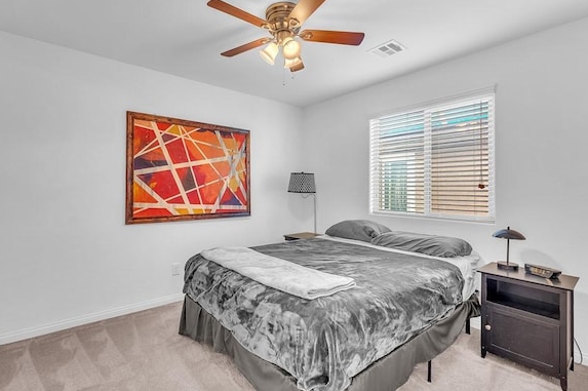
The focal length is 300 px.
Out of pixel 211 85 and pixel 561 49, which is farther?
pixel 211 85

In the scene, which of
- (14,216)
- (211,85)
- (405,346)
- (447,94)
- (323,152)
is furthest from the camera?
(323,152)

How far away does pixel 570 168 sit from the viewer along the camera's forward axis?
2394 millimetres

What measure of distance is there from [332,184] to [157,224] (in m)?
2.37

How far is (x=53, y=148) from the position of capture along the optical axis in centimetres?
260

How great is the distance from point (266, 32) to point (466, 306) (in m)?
2.83

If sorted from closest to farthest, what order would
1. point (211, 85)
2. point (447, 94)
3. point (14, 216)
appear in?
point (14, 216) < point (447, 94) < point (211, 85)

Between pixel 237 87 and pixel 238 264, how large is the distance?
98.3 inches

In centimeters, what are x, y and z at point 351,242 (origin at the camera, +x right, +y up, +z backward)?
(63, -52, -328)

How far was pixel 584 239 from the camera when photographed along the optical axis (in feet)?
7.64

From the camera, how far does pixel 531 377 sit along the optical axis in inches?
81.6

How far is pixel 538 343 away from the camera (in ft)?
6.81

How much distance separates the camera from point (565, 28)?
2427mm

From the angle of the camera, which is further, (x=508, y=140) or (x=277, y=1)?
(x=508, y=140)

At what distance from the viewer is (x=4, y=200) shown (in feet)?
7.78

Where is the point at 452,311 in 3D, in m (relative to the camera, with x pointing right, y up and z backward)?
(1.17, -0.87, -2.24)

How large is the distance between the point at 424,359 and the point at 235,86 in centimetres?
342

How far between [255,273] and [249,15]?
63.2 inches

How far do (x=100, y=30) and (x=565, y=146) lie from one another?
12.6ft

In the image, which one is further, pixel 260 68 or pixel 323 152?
pixel 323 152

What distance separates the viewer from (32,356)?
7.10 feet

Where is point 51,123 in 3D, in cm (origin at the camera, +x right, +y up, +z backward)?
(-219, 65, -259)

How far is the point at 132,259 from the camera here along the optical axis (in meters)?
3.06
